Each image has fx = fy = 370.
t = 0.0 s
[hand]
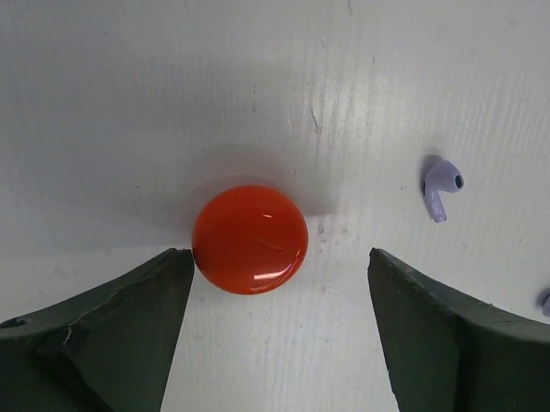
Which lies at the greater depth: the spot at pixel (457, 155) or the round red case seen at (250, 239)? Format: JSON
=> {"answer": "spot at pixel (457, 155)"}
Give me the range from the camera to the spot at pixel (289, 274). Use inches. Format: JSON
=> {"answer_in": 6.0}
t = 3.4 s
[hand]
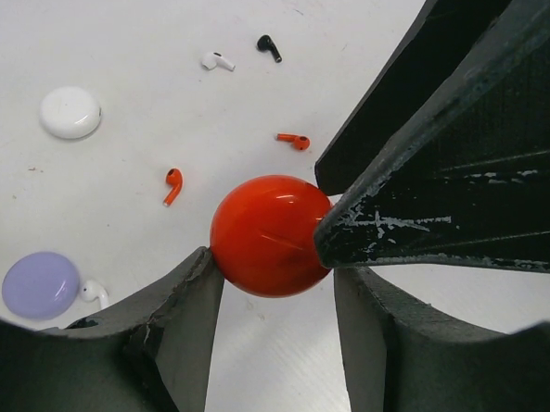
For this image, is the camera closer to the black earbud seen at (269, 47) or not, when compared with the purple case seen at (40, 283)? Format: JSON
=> {"answer": false}
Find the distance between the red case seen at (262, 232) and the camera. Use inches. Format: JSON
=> {"answer_in": 4.9}
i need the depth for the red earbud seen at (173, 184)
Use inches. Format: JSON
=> {"answer_in": 12.3}
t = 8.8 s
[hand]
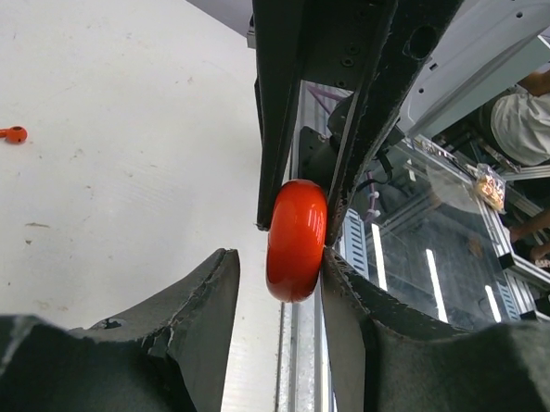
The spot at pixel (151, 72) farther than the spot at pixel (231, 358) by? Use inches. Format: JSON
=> {"answer_in": 5.8}
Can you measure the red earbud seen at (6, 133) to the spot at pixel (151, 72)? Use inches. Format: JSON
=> {"answer_in": 7.9}
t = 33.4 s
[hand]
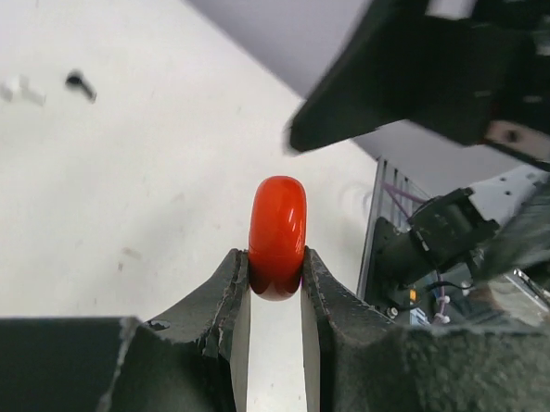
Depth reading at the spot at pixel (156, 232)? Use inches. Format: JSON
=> {"answer_in": 13.2}
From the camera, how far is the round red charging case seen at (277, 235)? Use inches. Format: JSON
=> {"answer_in": 4.9}
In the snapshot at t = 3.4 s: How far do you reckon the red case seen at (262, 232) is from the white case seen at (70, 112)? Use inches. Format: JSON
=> {"answer_in": 10.7}
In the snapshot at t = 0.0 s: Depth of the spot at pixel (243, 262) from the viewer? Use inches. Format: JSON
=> {"answer_in": 5.8}
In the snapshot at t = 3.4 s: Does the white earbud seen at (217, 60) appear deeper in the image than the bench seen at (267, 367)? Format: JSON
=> {"answer": true}
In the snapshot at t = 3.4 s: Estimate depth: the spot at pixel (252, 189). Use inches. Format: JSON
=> {"answer_in": 5.0}
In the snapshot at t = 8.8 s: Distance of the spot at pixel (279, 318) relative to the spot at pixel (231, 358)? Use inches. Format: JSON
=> {"answer_in": 2.8}
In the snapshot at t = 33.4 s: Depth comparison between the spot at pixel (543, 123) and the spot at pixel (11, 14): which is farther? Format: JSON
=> {"answer": "spot at pixel (11, 14)"}
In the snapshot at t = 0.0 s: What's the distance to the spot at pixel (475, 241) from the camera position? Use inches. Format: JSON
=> {"answer_in": 7.6}
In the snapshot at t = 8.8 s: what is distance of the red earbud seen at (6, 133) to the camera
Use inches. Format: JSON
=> {"answer_in": 12.4}
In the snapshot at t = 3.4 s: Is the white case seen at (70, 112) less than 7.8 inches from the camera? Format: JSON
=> {"answer": false}
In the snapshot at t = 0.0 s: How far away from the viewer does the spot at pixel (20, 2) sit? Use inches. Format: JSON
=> {"answer_in": 4.7}
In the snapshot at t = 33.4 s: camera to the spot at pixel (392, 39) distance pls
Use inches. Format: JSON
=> {"answer_in": 5.9}
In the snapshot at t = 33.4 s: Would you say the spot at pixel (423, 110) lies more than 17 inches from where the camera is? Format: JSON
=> {"answer": false}
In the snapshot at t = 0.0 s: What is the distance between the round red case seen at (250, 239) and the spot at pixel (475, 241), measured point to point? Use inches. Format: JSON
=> {"answer_in": 5.0}
